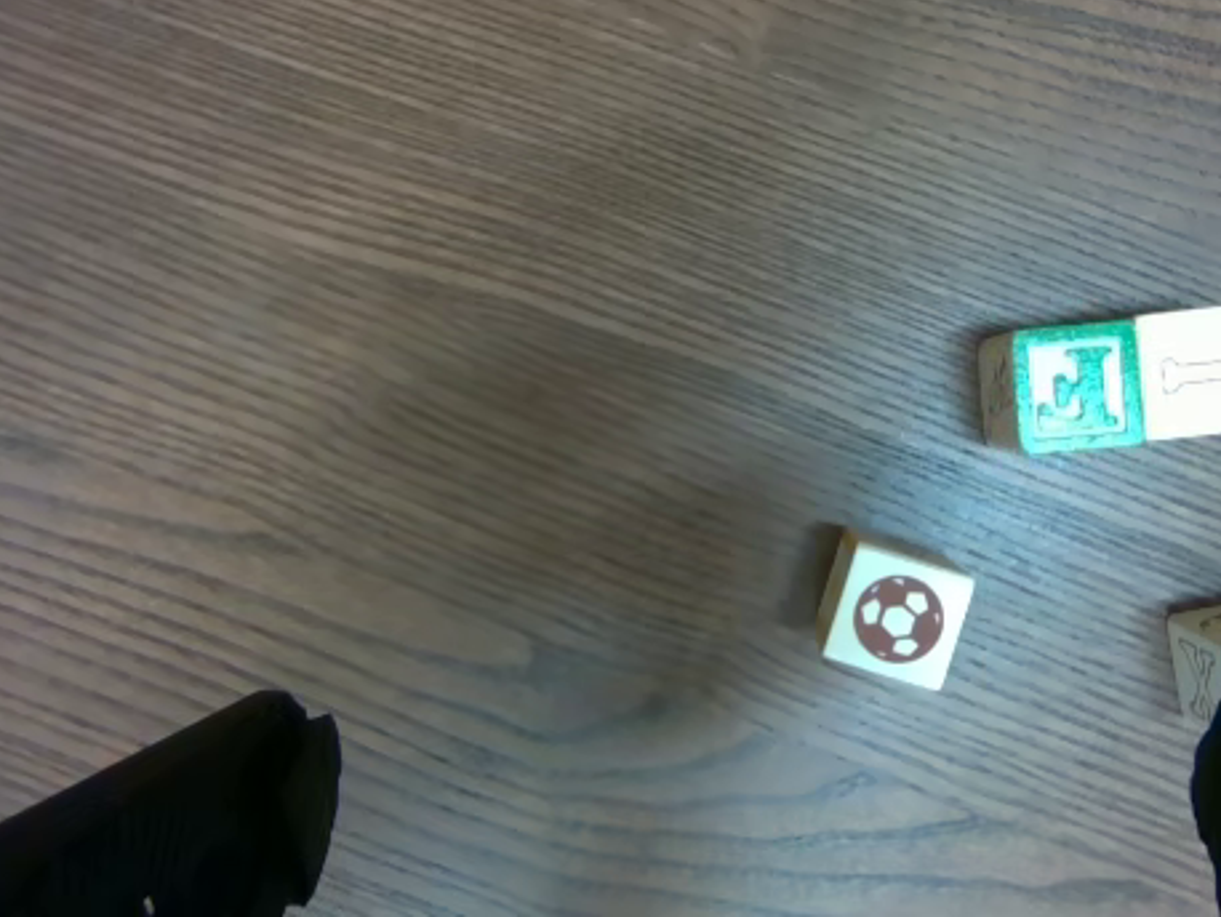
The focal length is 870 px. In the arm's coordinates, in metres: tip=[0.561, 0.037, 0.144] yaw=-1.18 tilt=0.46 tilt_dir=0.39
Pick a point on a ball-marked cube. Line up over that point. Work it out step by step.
Ball-marked cube: at (894, 609)
Spot straight below the gripper: (728, 561)
Gap right in the image ≈ 0.040 m
Gap up in the image ≈ -0.007 m
Image right, in the arm's axes = (cos(yaw), sin(yaw)) = (cos(-1.18), sin(-1.18)) = (0.381, -0.925)
Image up, in the arm's axes = (-sin(yaw), cos(yaw)) = (0.925, 0.381)
Move = gap right × image right + gap up × image up = 0.040 × (0.381, -0.925) + (-0.007) × (0.925, 0.381) = (0.009, -0.040) m
Goal = tip + move = (0.561, 0.037) + (0.009, -0.040) = (0.570, -0.003) m
Length of the move = √(0.009² + (-0.040)²) = 0.041 m
Lined up to begin with (within 0.02 m)? 0.041 ≥ 0.02, so no
